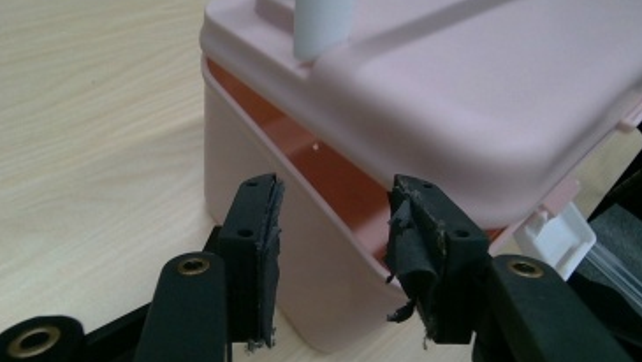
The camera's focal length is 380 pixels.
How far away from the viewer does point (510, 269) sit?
7.3 cm
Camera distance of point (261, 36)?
14.9 cm
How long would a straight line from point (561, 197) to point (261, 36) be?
16.3 cm
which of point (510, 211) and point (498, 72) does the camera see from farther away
point (498, 72)
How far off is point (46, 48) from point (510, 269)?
39.6 cm
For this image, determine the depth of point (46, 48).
32.3 cm
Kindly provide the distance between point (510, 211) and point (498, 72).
6.5 cm
